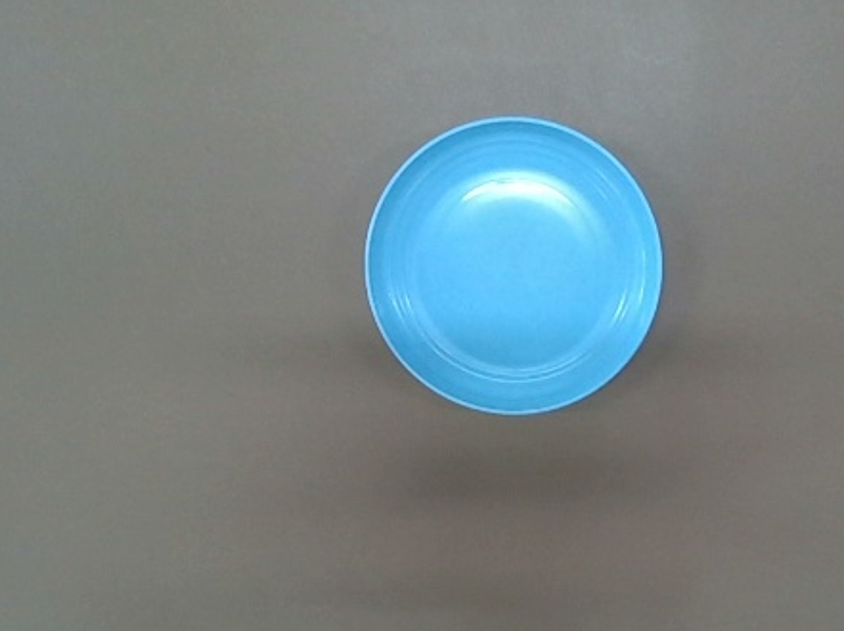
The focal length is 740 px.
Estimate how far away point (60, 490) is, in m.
0.567
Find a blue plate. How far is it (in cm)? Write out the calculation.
Location: (513, 255)
Edge pixels: (366, 266), (661, 266)
Size in pixels = 661 - 366 = 295 px
Physical size ~ 19.6 cm
Depth = focal length * physical size / size in pixels = 740 * 19.6 / 295 = 49.2 cm
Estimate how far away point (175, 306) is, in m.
0.527
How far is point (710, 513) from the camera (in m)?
0.562
